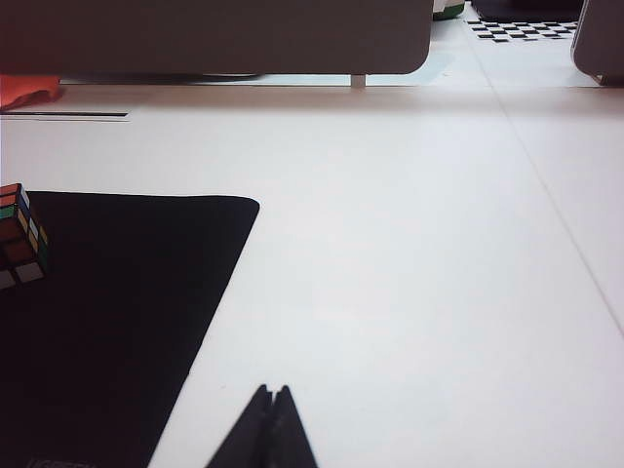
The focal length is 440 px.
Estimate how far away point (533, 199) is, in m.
0.42
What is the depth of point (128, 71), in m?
0.72
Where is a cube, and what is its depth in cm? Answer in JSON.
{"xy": [22, 234], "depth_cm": 32.1}
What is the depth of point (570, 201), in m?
0.41
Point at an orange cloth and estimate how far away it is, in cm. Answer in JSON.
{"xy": [18, 90], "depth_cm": 67.5}
